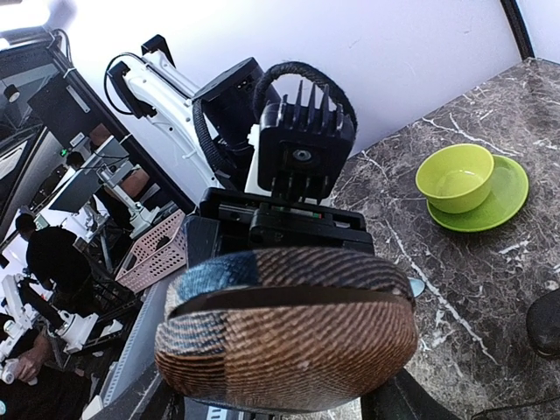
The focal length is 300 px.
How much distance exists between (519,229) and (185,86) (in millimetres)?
433

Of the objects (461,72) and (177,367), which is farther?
(461,72)

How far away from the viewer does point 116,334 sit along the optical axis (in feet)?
2.339

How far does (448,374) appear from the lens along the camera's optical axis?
22.4cm

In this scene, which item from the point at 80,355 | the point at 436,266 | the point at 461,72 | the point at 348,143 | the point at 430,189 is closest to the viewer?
the point at 348,143

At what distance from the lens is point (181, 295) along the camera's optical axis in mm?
57

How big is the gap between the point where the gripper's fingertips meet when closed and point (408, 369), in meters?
0.240

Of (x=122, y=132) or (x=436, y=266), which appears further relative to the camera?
(x=122, y=132)

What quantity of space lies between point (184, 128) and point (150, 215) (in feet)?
3.639

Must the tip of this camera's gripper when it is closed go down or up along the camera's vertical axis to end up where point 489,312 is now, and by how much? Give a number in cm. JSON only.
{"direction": "down", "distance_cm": 5.2}

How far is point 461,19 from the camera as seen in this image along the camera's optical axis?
502mm

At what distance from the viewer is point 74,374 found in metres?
0.764

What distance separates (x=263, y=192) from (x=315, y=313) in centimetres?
14.2

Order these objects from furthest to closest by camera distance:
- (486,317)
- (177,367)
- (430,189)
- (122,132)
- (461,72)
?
(122,132) → (461,72) → (430,189) → (486,317) → (177,367)

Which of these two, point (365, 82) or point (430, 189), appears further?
point (365, 82)

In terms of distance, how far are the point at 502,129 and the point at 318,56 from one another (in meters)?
0.407

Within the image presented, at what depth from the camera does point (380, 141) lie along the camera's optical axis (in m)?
0.638

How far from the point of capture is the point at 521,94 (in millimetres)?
413

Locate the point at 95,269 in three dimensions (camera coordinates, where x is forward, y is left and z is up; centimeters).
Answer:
(279.9, 188.7, -63.4)

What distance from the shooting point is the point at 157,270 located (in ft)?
2.674

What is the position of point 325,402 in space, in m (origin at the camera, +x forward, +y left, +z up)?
(0.062, -0.013, -0.046)

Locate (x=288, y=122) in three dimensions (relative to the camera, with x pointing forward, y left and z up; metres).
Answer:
(0.105, -0.006, 0.032)

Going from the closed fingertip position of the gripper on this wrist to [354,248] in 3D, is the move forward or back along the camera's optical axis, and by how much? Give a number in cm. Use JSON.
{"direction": "forward", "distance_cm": 6.5}

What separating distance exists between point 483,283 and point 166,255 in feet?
2.425

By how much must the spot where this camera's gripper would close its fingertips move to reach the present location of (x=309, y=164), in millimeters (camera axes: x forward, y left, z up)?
(30, -15, 71)

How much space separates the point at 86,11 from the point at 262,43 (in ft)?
1.528

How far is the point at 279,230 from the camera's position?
163 mm
